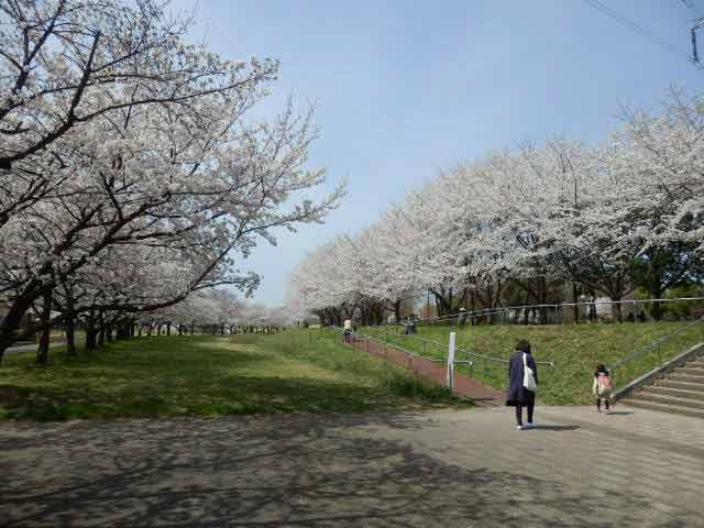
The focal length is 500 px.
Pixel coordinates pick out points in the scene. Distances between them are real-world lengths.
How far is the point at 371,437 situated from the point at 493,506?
387 cm

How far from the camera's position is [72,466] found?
22.2 feet

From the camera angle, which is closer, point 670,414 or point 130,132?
point 130,132

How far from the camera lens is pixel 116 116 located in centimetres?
1025

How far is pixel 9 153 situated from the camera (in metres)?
9.09

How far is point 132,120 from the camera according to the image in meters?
10.6

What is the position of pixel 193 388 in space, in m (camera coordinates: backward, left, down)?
(-14.88, 4.75, 3.73)

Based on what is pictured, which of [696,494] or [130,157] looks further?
[130,157]

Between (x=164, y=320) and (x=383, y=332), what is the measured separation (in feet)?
119

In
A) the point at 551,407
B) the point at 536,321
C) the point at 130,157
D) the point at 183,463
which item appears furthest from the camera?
the point at 536,321

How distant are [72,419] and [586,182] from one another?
2403cm

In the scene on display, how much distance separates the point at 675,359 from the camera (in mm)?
14539

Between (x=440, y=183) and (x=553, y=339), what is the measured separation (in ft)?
62.9

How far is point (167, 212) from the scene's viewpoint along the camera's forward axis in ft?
33.6

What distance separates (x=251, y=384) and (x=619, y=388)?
1092 centimetres

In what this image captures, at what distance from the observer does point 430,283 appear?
32.6m

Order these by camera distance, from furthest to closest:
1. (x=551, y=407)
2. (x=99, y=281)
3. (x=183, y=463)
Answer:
(x=99, y=281) → (x=551, y=407) → (x=183, y=463)

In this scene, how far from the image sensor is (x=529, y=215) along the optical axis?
82.9 ft

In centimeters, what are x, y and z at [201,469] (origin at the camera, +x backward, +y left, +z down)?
(-677, 204, 279)

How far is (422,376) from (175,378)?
854 cm

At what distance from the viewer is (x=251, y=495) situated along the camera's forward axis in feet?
18.7

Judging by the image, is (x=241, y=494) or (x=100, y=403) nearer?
(x=241, y=494)

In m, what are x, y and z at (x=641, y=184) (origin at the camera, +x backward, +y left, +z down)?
(-19.95, -11.61, -3.19)
